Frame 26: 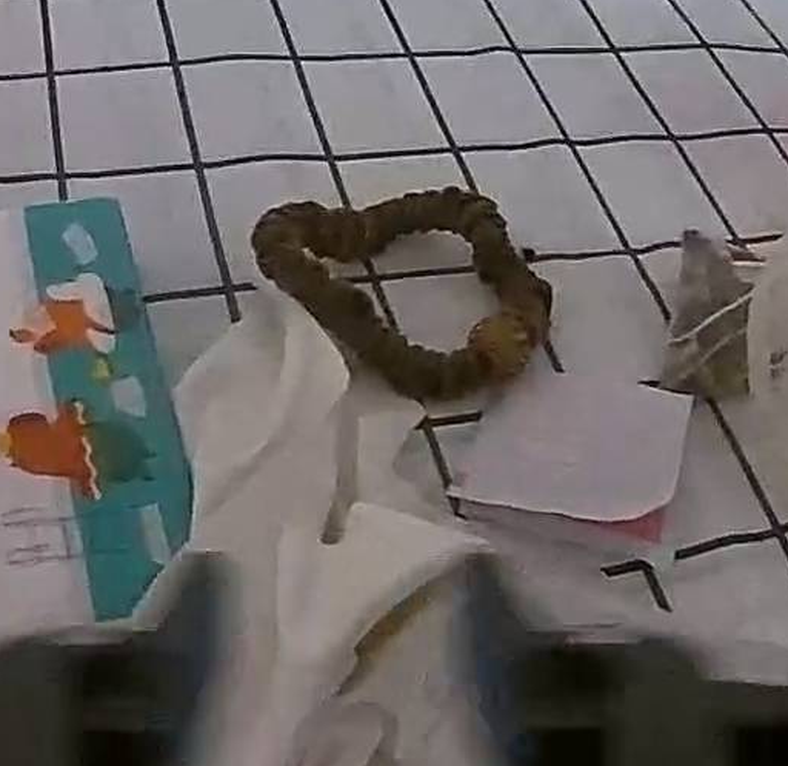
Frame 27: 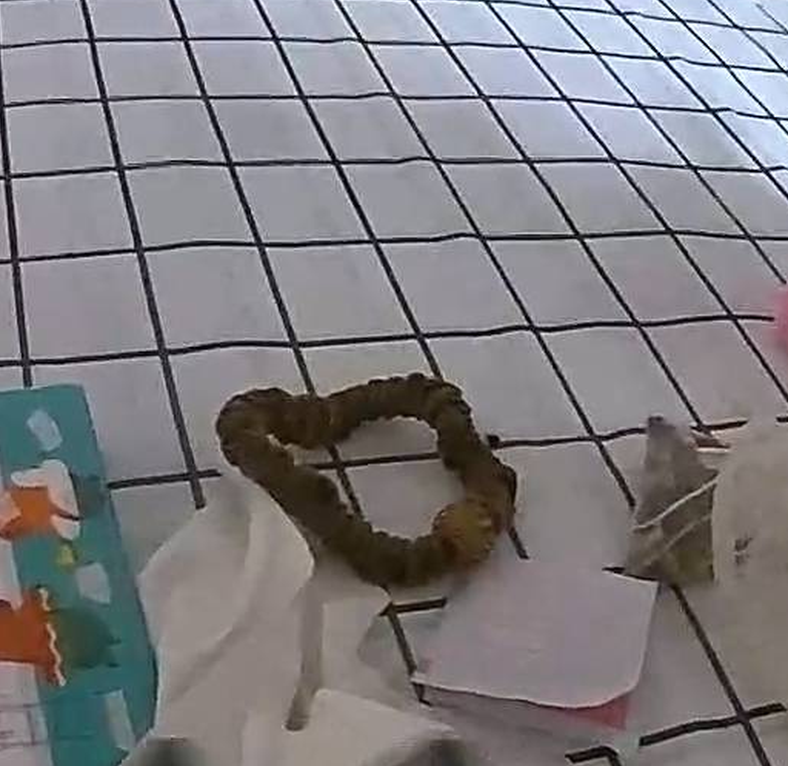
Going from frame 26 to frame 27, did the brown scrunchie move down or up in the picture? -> down
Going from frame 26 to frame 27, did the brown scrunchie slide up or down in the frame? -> down
